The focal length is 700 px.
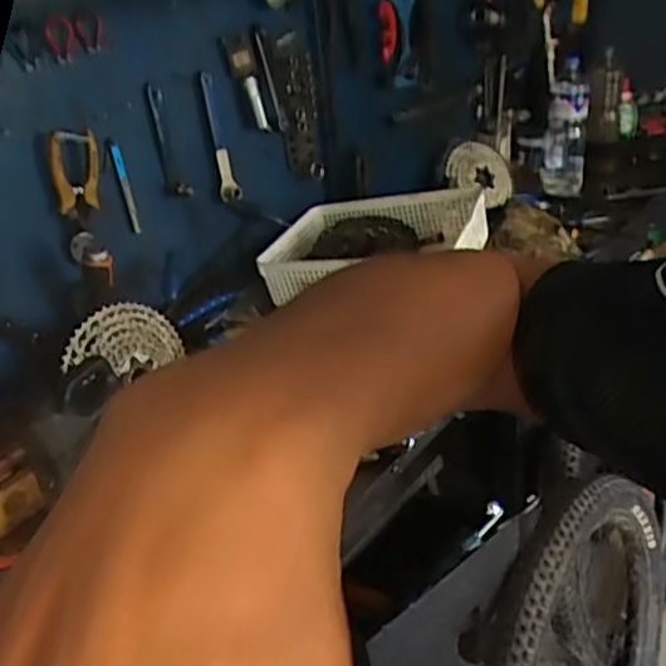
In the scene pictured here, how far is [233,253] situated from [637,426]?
0.899 metres

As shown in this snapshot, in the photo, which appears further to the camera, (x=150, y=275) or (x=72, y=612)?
(x=150, y=275)

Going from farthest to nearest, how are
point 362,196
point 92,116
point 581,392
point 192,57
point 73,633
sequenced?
1. point 362,196
2. point 192,57
3. point 92,116
4. point 581,392
5. point 73,633

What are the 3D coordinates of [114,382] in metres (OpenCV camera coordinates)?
(-0.260, 0.059, 0.838)

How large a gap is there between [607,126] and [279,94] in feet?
3.506

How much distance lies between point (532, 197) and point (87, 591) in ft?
4.929

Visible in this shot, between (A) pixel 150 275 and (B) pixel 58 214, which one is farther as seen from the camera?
(A) pixel 150 275

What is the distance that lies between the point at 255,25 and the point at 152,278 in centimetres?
41.7

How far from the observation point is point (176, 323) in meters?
1.038

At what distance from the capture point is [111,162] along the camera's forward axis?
36.45 inches

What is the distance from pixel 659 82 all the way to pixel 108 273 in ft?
5.804

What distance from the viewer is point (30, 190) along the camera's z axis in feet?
2.790

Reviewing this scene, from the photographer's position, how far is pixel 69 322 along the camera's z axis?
0.886 meters

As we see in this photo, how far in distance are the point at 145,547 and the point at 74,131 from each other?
2.740 feet

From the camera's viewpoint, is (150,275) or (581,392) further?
(150,275)

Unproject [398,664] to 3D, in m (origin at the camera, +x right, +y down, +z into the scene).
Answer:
(0.076, 0.380, 0.805)

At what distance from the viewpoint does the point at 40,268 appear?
868 millimetres

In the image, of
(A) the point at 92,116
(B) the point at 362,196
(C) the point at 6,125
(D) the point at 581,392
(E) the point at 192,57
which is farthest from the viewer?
(B) the point at 362,196

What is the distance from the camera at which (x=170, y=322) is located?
38.95 inches

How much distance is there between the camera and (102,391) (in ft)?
2.728

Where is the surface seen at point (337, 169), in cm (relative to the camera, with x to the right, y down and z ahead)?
(0.8, -29.1, 124.4)

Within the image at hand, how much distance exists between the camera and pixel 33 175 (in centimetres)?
84.9

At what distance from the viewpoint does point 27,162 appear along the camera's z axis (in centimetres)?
84.0
